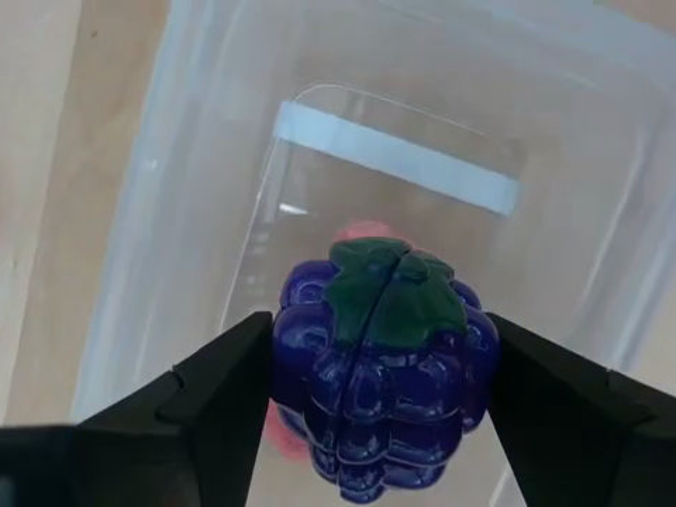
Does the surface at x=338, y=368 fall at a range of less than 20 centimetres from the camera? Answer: Yep
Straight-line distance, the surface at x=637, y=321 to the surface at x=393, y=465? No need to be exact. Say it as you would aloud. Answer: Twelve centimetres
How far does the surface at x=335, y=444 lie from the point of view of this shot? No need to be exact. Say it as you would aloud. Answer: Eight centimetres
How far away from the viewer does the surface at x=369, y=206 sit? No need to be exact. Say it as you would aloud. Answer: Fifteen centimetres
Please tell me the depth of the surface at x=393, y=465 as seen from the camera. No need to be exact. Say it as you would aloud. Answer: Nine centimetres
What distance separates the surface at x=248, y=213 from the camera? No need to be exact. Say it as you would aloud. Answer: Fifteen centimetres
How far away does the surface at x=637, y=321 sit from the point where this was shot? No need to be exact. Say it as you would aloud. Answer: Sixteen centimetres
